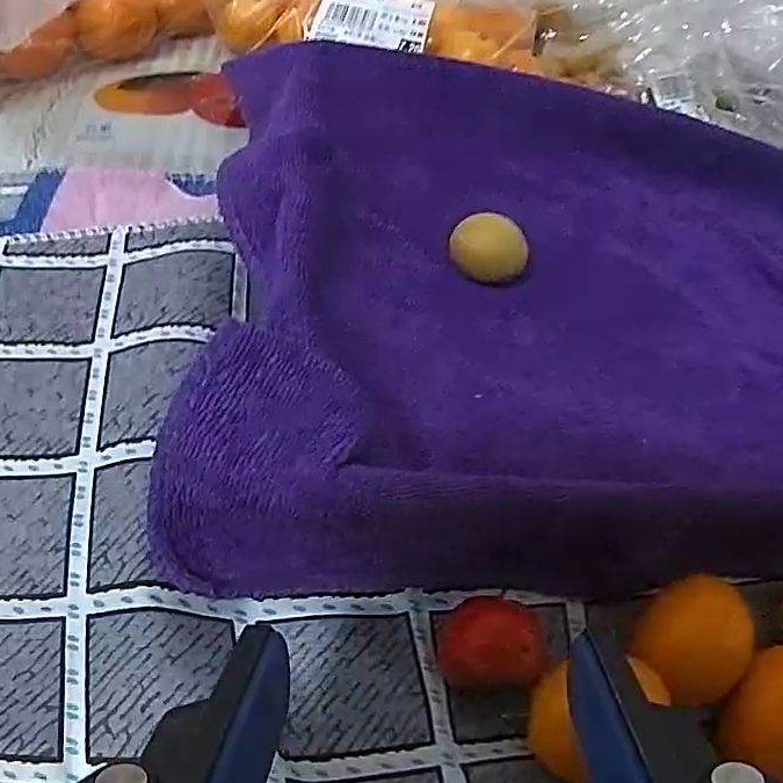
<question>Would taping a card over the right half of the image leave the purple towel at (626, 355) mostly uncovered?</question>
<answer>no</answer>
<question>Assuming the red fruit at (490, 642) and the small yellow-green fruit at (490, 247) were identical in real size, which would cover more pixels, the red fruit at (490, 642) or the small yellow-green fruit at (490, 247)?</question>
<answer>the red fruit</answer>
